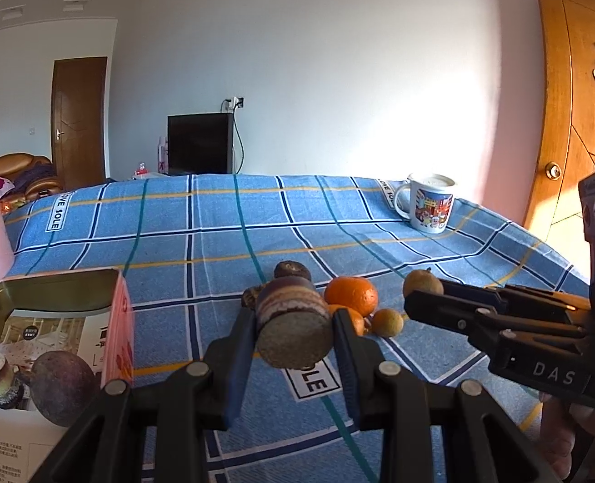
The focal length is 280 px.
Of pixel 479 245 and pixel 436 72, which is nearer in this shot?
pixel 479 245

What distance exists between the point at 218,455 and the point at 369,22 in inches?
60.89

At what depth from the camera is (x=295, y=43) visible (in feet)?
4.209

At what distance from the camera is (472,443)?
1.70 inches

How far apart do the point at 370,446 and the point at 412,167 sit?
1231 millimetres

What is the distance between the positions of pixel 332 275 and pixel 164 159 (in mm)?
2313

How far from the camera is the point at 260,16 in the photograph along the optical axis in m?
1.336

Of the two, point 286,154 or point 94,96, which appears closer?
point 286,154

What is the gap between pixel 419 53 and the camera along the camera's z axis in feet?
3.107

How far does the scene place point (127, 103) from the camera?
2683 millimetres

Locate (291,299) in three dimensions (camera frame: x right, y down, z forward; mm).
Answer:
(-2, 24, 112)

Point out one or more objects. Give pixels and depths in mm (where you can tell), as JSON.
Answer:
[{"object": "small yellowish fruit", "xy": [388, 322], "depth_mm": 219}, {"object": "dark round fruit", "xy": [63, 385]}, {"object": "blue checked cloth", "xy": [220, 226], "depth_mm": 394}, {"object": "orange", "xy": [352, 294], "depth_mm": 226}]

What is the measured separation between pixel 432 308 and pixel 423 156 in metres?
1.173

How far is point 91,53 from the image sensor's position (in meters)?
2.515

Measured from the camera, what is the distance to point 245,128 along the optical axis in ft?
5.480

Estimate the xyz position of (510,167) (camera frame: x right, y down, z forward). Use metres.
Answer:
(0.875, -0.305, 0.863)

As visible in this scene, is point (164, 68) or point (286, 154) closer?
point (286, 154)

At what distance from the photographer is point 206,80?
5.824 feet
